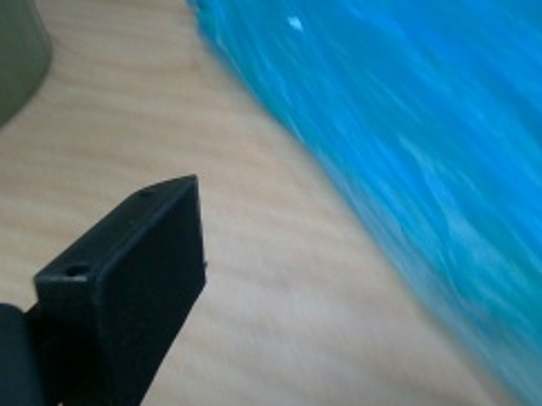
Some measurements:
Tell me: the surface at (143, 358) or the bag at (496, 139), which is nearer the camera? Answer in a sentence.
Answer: In this photo, of the surface at (143, 358) and the bag at (496, 139), the one closer to the camera is the surface at (143, 358).
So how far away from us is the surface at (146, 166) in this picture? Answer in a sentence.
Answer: Seen from the camera, the surface at (146, 166) lies at a depth of 197 millimetres.
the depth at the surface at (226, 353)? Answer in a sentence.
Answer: From the lens, the surface at (226, 353) is about 142 millimetres away.
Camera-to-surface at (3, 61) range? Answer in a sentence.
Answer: The distance from the camera to the surface at (3, 61) is 219 millimetres.
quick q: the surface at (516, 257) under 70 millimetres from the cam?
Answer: no
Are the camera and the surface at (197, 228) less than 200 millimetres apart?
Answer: yes
